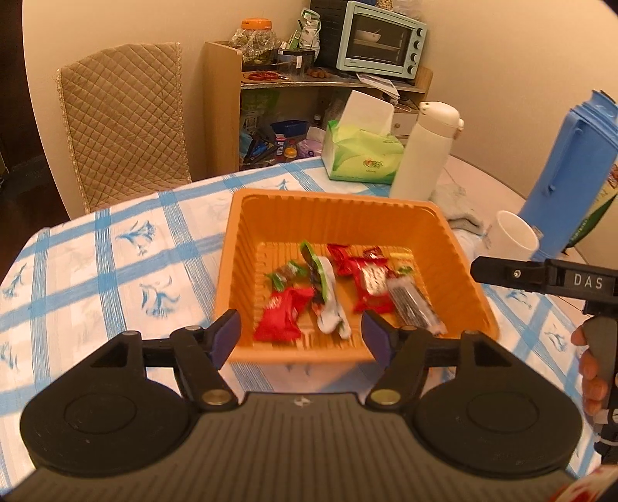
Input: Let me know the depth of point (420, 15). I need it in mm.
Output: Point (420, 15) has a depth from the camera of 917 millimeters.
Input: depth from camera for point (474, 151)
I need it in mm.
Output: The image puts point (474, 151) at a depth of 1027 millimeters.
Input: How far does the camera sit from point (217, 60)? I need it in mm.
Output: Looking through the camera, point (217, 60) is about 808 millimeters away.
